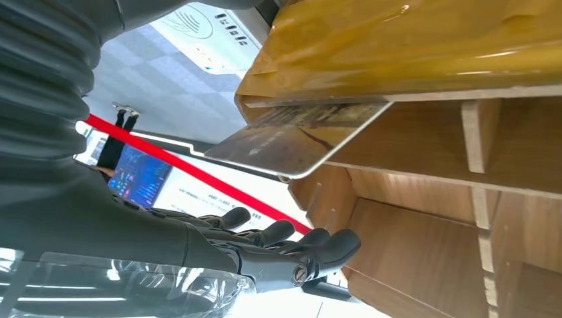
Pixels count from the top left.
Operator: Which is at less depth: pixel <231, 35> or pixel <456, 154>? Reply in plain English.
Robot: Between pixel <456, 154> and pixel <231, 35>, the nearer to the camera turns out to be pixel <456, 154>.
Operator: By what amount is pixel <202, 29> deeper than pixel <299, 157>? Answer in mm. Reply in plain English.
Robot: The difference in camera distance, pixel <202, 29> minus pixel <299, 157>, is 92 mm.
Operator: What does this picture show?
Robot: A black robotic hand reaches beside a wooden unit with open compartments, with a thin rounded-corner panel, a long strip and a lit screen also in view.
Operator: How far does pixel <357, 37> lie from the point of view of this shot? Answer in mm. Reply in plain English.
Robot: Pixel <357, 37> appears at a camera distance of 105 mm.
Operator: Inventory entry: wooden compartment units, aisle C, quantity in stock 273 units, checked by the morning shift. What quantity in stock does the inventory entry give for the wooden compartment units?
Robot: The entry gives 273 units in stock.
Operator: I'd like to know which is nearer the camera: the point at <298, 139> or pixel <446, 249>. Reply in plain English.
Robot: Depth-wise, of the point at <298, 139> and pixel <446, 249>, the nearer is the point at <298, 139>.
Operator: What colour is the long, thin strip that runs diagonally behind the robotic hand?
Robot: The strip is red.
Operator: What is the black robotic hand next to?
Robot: It is next to a wooden unit with open compartments.
